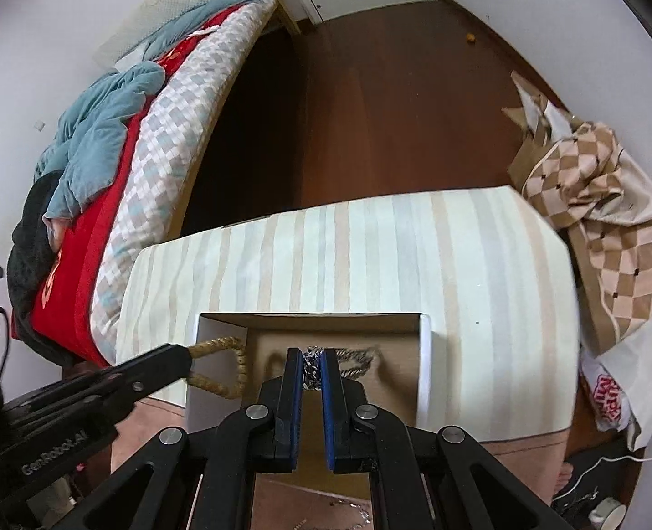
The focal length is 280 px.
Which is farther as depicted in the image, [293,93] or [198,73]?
[293,93]

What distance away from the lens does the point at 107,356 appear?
0.359m

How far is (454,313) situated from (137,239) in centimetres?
50.1

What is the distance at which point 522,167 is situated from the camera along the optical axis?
49.8 centimetres

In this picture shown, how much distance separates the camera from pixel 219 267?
31.2 centimetres

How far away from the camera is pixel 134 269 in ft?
1.290

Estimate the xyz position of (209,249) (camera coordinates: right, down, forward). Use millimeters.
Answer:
(-145, -20, 329)

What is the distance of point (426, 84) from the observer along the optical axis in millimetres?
887

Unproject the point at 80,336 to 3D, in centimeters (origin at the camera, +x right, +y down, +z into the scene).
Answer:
(-43.4, 11.9, 34.3)

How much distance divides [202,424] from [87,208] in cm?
65.9

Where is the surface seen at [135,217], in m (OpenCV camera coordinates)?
(-0.353, -0.095, 0.432)

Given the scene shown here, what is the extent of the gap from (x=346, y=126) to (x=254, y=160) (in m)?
0.385

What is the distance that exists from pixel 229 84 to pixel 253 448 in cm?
89.8

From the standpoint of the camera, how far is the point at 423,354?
0.144 meters

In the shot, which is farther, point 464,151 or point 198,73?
point 464,151

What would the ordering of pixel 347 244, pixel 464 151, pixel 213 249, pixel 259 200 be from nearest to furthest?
pixel 347 244
pixel 213 249
pixel 464 151
pixel 259 200

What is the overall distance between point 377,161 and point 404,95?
0.357 meters

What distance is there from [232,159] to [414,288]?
108.8cm

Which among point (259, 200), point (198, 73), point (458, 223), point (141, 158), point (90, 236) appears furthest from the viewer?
point (259, 200)

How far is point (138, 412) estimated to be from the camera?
0.289 metres

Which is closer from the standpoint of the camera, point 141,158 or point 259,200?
point 141,158

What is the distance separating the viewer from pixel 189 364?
5.29 inches

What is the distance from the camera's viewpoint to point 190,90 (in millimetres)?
572
